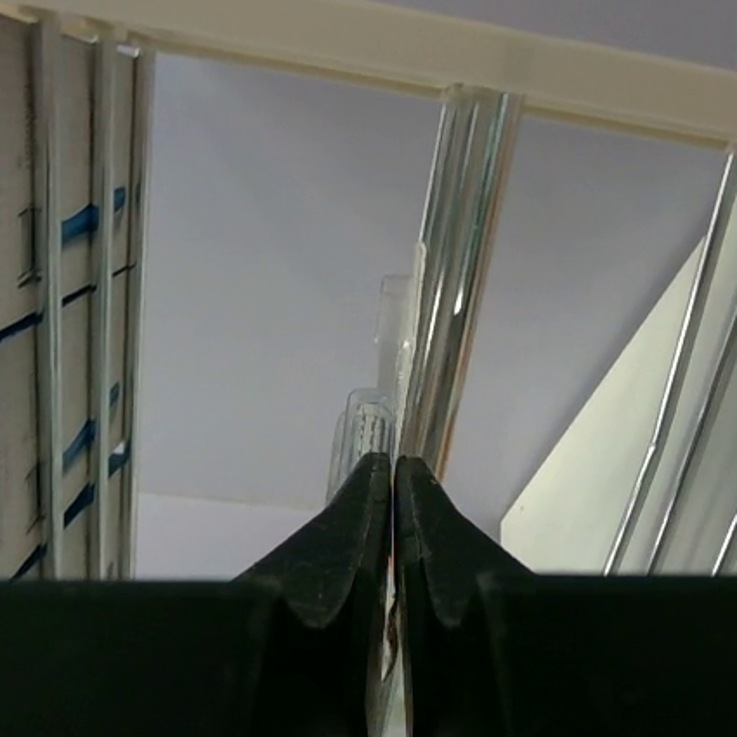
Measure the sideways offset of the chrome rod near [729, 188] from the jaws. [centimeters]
19.6 right
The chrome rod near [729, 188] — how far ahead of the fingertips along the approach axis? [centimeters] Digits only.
25.5
